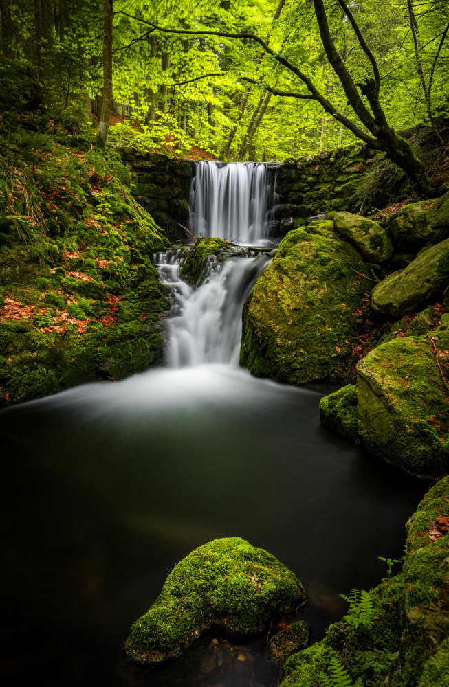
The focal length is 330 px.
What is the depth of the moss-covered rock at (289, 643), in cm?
193.0
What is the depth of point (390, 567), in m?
2.418
